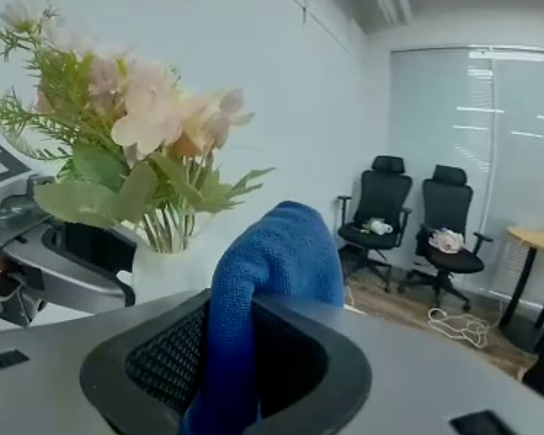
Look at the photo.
In this image, the depth of pixel (384, 19) is roughly 1.78 m.
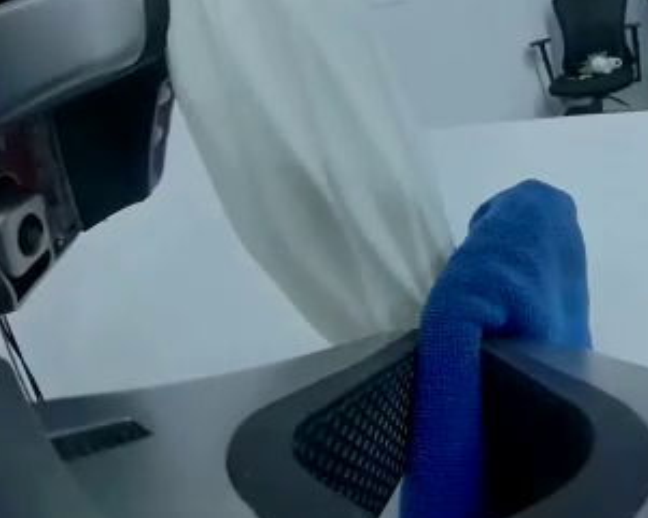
In this image, the depth of pixel (625, 136) is roughly 0.21 m.
